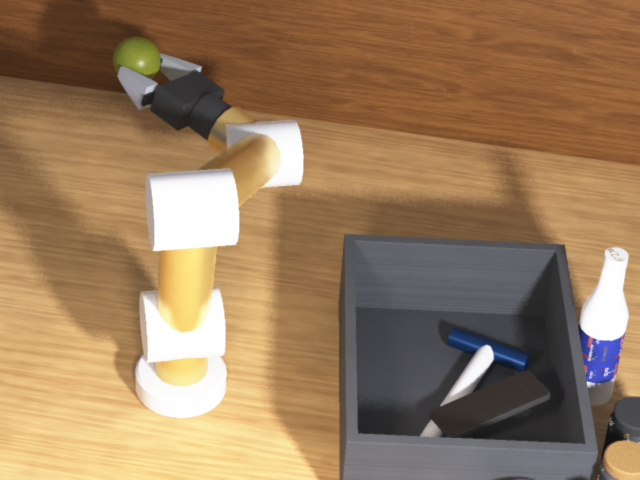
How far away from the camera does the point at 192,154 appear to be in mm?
2865

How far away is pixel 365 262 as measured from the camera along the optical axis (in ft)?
8.363

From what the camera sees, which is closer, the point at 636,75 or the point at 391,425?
the point at 391,425

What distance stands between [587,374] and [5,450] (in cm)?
75.3

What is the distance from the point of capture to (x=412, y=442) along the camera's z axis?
7.301 ft

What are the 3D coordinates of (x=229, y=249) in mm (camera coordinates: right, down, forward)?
(-130, 14, 2687)

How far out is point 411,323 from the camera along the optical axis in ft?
8.456

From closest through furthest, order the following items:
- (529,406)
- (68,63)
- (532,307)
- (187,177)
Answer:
1. (187,177)
2. (529,406)
3. (532,307)
4. (68,63)

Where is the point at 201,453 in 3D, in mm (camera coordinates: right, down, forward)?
(-149, 269, 2359)

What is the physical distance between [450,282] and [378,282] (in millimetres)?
99

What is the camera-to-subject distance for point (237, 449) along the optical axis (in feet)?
7.771

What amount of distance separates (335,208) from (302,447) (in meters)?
0.508

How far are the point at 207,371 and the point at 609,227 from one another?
701 millimetres

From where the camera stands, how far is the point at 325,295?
261.8cm

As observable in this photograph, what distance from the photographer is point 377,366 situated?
2.503m

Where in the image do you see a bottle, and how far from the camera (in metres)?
[604,327], 2.389 metres

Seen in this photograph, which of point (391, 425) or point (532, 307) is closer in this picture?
point (391, 425)

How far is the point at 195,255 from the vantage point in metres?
2.215
